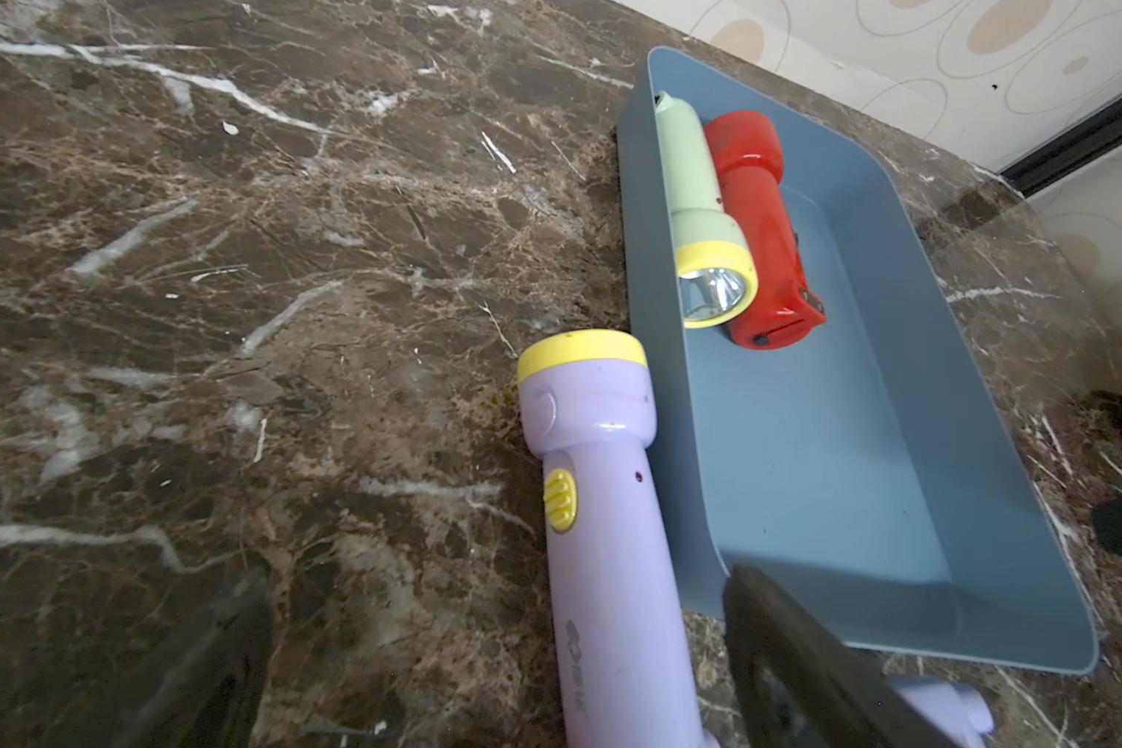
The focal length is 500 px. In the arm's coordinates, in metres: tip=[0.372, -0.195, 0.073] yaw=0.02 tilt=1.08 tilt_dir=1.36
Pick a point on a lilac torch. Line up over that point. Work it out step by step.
Lilac torch: at (609, 566)
Where the gripper would land: (412, 617)
Error right in the picture ≈ 0.045 m
Error up in the picture ≈ 0.010 m
Picture right, in the arm's axes = (cos(yaw), sin(yaw)) = (cos(0.02), sin(0.02)) = (1.000, 0.020)
Picture up, in the arm's axes = (-sin(yaw), cos(yaw)) = (-0.020, 1.000)
Move = error right · picture right + error up · picture up = 0.045 · (1.000, 0.020) + 0.010 · (-0.020, 1.000) = (0.045, 0.011) m
Target = tip + move = (0.372, -0.195) + (0.045, 0.011) = (0.417, -0.184) m
Length of the move = √(0.045² + 0.011²) = 0.046 m
Lined up before the move (within 0.02 m)? 0.046 ≥ 0.02, so no
